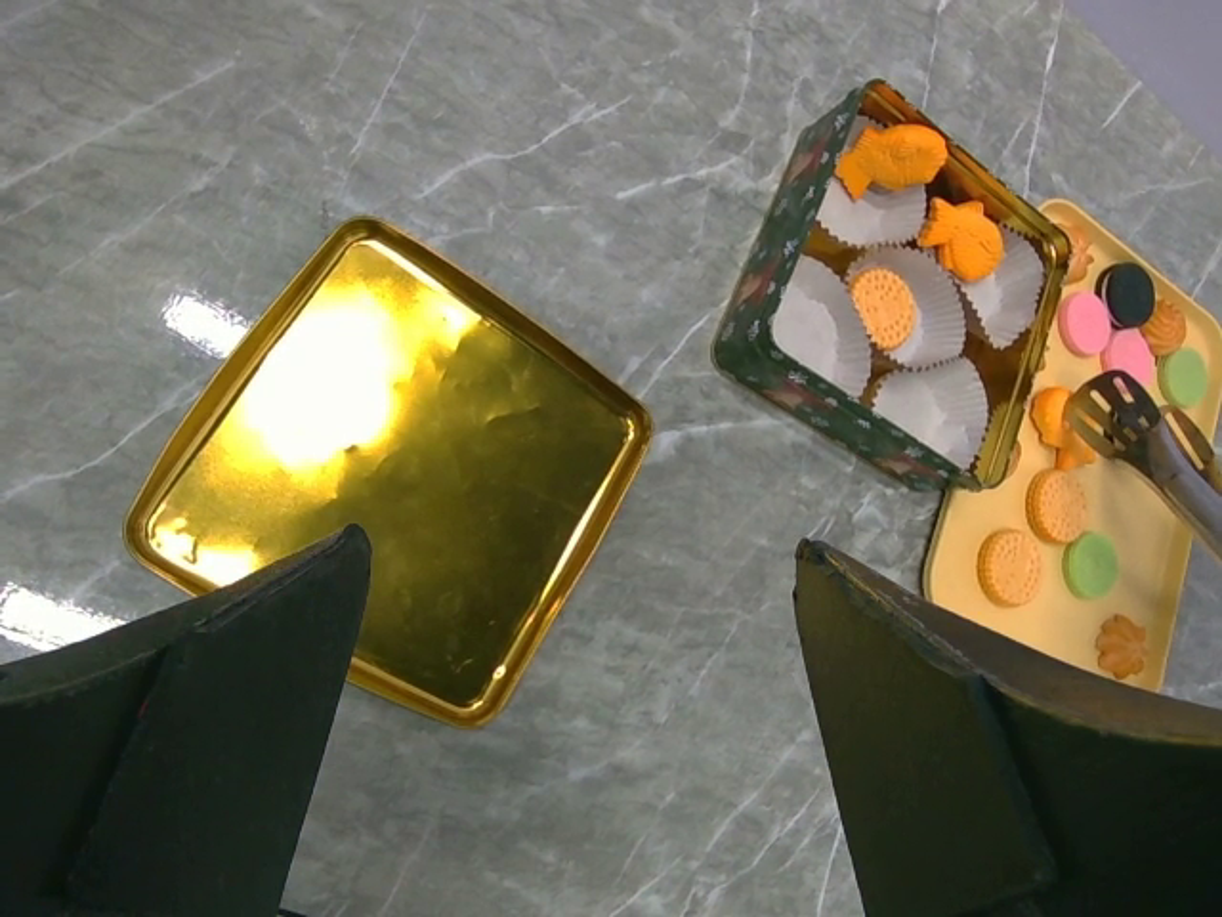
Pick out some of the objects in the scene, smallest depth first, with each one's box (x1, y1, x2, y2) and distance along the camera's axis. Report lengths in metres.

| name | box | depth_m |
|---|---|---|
| gold metal tray | [124, 218, 651, 726] | 0.353 |
| green tin box | [712, 80, 1069, 491] | 0.378 |
| white paper cupcake liner | [771, 256, 871, 399] | 0.411 |
| orange fish-shaped cookie | [834, 124, 947, 201] | 0.411 |
| round orange cookie | [850, 267, 916, 352] | 0.430 |
| white paper cupcake liner | [815, 117, 928, 246] | 0.433 |
| white paper cupcake liner | [846, 246, 966, 369] | 0.437 |
| white paper cupcake liner | [873, 357, 989, 470] | 0.441 |
| orange fish-shaped cookie | [918, 197, 1004, 283] | 0.446 |
| white paper cupcake liner | [960, 227, 1044, 350] | 0.453 |
| round orange cookie | [978, 529, 1043, 608] | 0.460 |
| black tongs | [1067, 371, 1222, 560] | 0.467 |
| round orange cookie | [1025, 468, 1088, 544] | 0.482 |
| green round cookie | [1062, 531, 1119, 600] | 0.493 |
| pink round cookie | [1058, 290, 1111, 357] | 0.506 |
| black sandwich cookie | [1096, 262, 1155, 329] | 0.520 |
| pink round cookie | [1100, 329, 1155, 388] | 0.523 |
| beige tray | [924, 201, 1222, 690] | 0.528 |
| round orange cookie | [1140, 298, 1188, 357] | 0.535 |
| green round cookie | [1157, 348, 1209, 407] | 0.546 |

